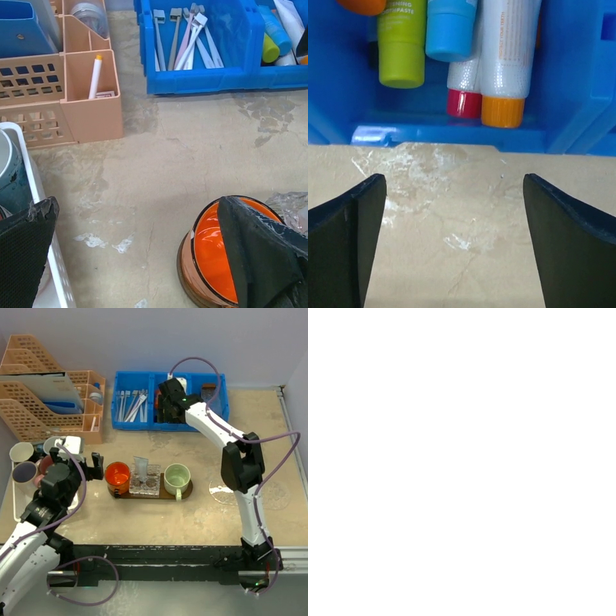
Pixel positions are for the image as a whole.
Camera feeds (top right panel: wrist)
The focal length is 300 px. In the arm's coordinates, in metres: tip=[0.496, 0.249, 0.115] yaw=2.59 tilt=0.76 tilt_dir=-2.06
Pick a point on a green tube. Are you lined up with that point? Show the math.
Green tube: at (401, 30)
Where the gripper would land if lowered vertically: (461, 151)
Error right in the picture ≈ -0.034 m
Error up in the picture ≈ 0.082 m
Picture right, in the arm's axes = (cos(yaw), sin(yaw)) = (cos(2.59), sin(2.59)) = (-0.852, 0.524)
Picture up, in the arm's axes = (-sin(yaw), cos(yaw)) = (-0.524, -0.852)
Move = error right * picture right + error up * picture up = -0.034 * (-0.852, 0.524) + 0.082 * (-0.524, -0.852) = (-0.014, -0.088) m
Target = tip + move = (0.496, 0.249) + (-0.014, -0.088) = (0.482, 0.161) m
Distance to move = sqrt((-0.014)^2 + (-0.088)^2) = 0.089 m
Lined up (within 0.02 m)? 0.089 >= 0.02, so no
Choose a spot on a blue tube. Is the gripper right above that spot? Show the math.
Blue tube: at (452, 15)
Where the gripper would land if lowered vertically: (461, 151)
Error right in the picture ≈ -0.004 m
Error up in the picture ≈ 0.090 m
Picture right, in the arm's axes = (cos(yaw), sin(yaw)) = (cos(2.59), sin(2.59)) = (-0.852, 0.524)
Picture up, in the arm's axes = (-sin(yaw), cos(yaw)) = (-0.524, -0.852)
Move = error right * picture right + error up * picture up = -0.004 * (-0.852, 0.524) + 0.090 * (-0.524, -0.852) = (-0.044, -0.079) m
Target = tip + move = (0.496, 0.249) + (-0.044, -0.079) = (0.452, 0.170) m
Distance to move = sqrt((-0.044)^2 + (-0.079)^2) = 0.090 m
Lined up (within 0.02 m)? 0.090 >= 0.02, so no
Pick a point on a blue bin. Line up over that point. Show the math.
Blue bin: at (571, 85)
Where the gripper would land if lowered vertically: (461, 151)
Error right in the picture ≈ 0.059 m
Error up in the picture ≈ 0.048 m
Picture right, in the arm's axes = (cos(yaw), sin(yaw)) = (cos(2.59), sin(2.59)) = (-0.852, 0.524)
Picture up, in the arm's axes = (-sin(yaw), cos(yaw)) = (-0.524, -0.852)
Move = error right * picture right + error up * picture up = 0.059 * (-0.852, 0.524) + 0.048 * (-0.524, -0.852) = (-0.075, -0.010) m
Target = tip + move = (0.496, 0.249) + (-0.075, -0.010) = (0.421, 0.239) m
Distance to move = sqrt((-0.075)^2 + (-0.010)^2) = 0.076 m
Lined up before moving (within 0.02 m)? 0.076 >= 0.02, so no
